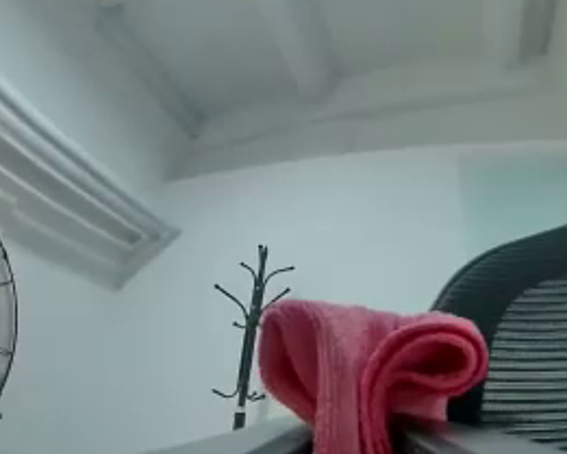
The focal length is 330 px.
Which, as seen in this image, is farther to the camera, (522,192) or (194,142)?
(194,142)

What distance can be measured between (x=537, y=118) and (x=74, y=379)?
3.537m

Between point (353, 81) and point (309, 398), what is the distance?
280.2cm

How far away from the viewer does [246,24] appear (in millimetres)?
2305

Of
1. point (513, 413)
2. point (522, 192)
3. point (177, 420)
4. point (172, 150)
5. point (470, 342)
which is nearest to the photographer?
point (470, 342)

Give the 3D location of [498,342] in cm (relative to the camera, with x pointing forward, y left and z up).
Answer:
(12.6, -9.9, -5.4)

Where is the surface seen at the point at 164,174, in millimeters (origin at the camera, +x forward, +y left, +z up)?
(2810, 1005, 438)

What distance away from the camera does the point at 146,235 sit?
8.149 ft

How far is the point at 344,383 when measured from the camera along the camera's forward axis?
8.4 centimetres

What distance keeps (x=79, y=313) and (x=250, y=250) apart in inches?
52.24

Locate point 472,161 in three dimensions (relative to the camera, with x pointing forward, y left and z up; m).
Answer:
(1.617, -1.025, 0.386)

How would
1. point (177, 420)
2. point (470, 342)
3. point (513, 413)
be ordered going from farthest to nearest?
1. point (177, 420)
2. point (513, 413)
3. point (470, 342)

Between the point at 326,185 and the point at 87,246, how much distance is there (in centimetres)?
173.6

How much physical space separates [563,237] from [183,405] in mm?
1995

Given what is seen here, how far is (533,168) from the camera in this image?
142.4 cm

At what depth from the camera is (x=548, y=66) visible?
183.2 centimetres

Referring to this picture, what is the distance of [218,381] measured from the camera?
5.519 ft

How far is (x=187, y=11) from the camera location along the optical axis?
226.2 centimetres

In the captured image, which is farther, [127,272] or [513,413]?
[127,272]

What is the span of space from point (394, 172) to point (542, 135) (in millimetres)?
992

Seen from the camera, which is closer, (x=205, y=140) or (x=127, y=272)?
(x=127, y=272)

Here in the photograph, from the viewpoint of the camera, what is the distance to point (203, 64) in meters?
2.643

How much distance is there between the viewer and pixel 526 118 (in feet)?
5.672
